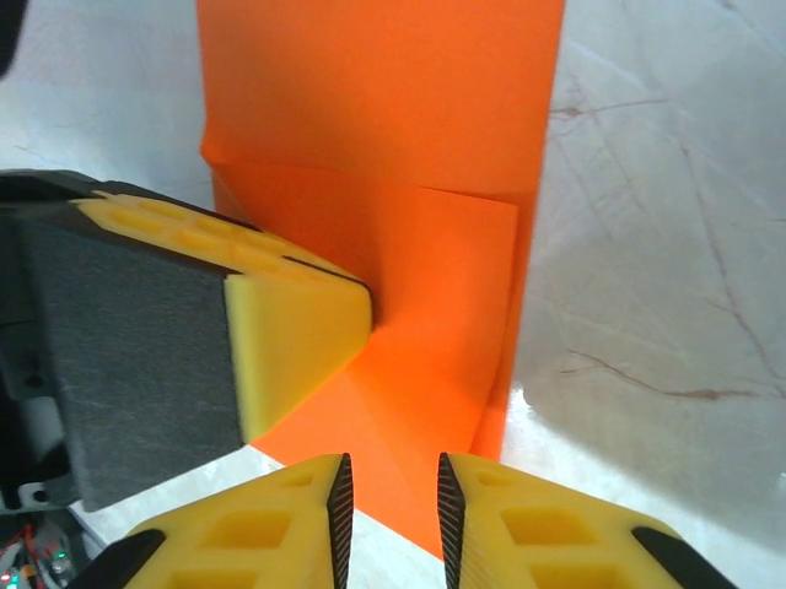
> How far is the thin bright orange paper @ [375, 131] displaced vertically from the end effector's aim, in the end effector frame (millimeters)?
up 58 millimetres
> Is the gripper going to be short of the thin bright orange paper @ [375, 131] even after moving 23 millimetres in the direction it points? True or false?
true
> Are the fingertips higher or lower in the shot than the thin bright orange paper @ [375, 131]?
lower
